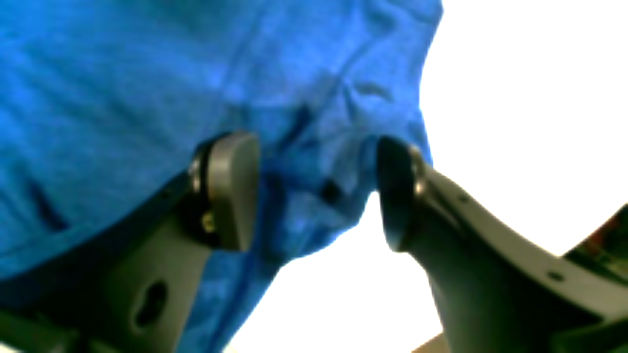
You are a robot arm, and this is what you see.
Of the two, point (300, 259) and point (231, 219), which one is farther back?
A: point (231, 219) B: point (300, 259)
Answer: B
